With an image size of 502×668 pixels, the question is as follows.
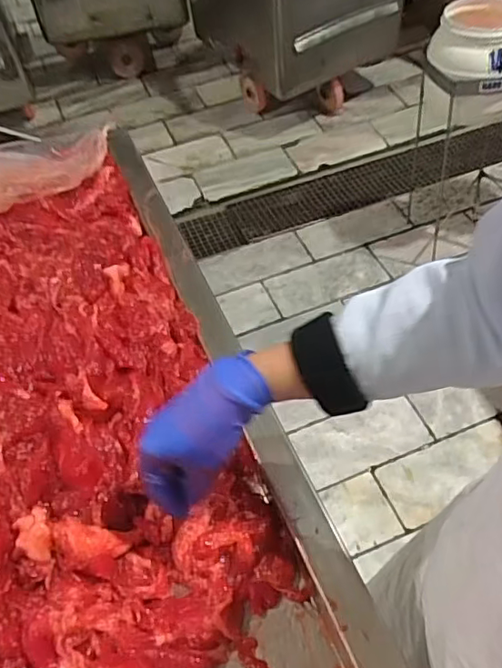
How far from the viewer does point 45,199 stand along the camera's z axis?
86.5 cm

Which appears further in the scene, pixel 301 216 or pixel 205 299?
pixel 301 216

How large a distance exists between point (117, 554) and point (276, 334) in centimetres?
133.7

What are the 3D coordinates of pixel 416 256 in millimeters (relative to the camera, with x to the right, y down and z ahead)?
(564, -256, 1954)

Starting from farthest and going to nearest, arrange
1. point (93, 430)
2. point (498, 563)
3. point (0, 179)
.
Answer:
point (0, 179), point (93, 430), point (498, 563)

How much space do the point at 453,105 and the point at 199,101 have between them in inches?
55.28

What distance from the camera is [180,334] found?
0.692 metres

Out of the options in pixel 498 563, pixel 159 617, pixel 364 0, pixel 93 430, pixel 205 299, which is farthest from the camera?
pixel 364 0

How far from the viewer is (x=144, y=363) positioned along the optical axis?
0.652m

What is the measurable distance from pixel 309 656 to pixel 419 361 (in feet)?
0.917

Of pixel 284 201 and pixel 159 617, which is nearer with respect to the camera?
pixel 159 617

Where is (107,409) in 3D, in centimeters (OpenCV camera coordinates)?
(-14.6, 8.0, 59.7)

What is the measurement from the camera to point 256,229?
223.3 centimetres

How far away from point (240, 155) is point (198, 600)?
2.119m

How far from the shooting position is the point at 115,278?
0.719 meters

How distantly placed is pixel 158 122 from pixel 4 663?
8.140 feet

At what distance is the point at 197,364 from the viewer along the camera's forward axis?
0.655 meters

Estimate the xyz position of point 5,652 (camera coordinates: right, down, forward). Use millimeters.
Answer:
(-212, 275, 476)

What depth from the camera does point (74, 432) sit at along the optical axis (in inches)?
22.89

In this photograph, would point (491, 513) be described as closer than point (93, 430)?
Yes

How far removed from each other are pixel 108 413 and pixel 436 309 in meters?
0.361

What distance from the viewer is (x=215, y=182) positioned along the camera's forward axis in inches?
90.93

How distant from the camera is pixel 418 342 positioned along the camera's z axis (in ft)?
1.302
